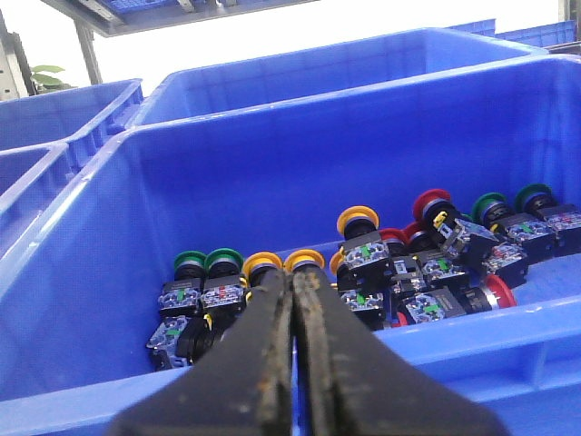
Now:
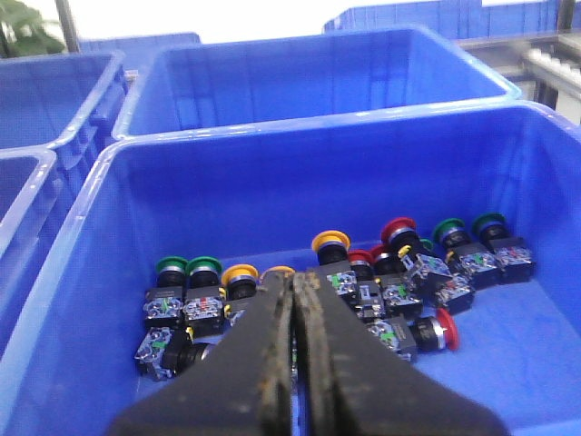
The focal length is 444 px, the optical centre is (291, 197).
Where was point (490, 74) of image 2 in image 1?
[510, 44]
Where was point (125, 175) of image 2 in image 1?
[137, 161]
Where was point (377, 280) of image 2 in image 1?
[413, 257]
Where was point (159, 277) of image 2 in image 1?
[176, 272]
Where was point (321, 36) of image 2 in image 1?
[334, 45]
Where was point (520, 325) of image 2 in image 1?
out of view
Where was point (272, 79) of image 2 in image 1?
[289, 94]
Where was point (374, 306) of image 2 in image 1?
[413, 280]
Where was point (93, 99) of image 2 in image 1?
[110, 108]
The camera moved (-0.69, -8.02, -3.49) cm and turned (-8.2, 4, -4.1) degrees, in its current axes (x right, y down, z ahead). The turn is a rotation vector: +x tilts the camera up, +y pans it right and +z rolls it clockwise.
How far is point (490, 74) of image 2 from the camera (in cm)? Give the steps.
In image 1: (510, 44)
Lens distortion: small
Corrected for the turn = (510, 44) rotated by (8.2, -4, 4.1) degrees = (497, -9)
Shift in y = -9 - 74 = -83 px
Pixels from centre = -9 - 197 = -206 px
Depth = (focal length · move down - pixels from centre · move ahead) / shift = (444 · (-8.02) - (-206) · (-3.49)) / (-83) = (-3560.88 - 718.94) / (-83) = -4279.82 / (-83) = 51.6 cm
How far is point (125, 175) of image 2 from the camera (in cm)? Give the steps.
In image 1: (137, 161)
Lens distortion: small
Corrected for the turn = (137, 161) rotated by (8.2, -4, 4.1) degrees = (103, 81)
Shift in y = 81 - 175 = -94 px
Pixels from centre = 81 - 197 = -116 px
Depth = (focal length · move down - pixels from centre · move ahead) / shift = (444 · (-8.02) - (-116) · (-3.49)) / (-94) = (-3560.88 - 404.84) / (-94) = -3965.72 / (-94) = 42.2 cm
